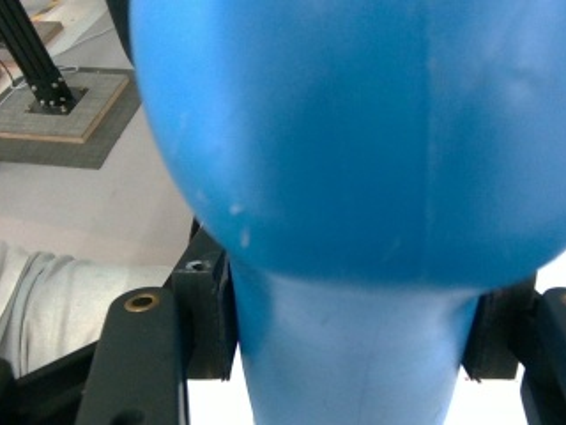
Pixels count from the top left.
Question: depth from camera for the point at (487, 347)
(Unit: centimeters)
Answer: around 7.5 cm

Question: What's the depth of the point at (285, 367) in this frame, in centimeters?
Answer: around 7.3 cm

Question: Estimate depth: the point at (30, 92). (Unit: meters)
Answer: around 1.484 m

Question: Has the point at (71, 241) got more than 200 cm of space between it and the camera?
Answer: no

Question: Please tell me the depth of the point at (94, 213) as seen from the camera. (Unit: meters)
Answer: around 1.133 m

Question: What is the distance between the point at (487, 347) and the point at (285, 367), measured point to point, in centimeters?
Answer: around 4.1 cm

